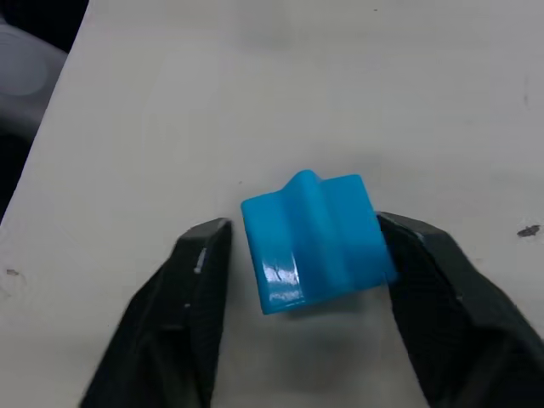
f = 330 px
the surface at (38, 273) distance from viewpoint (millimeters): 100
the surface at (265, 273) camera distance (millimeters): 85
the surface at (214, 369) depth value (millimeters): 81
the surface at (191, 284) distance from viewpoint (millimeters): 68
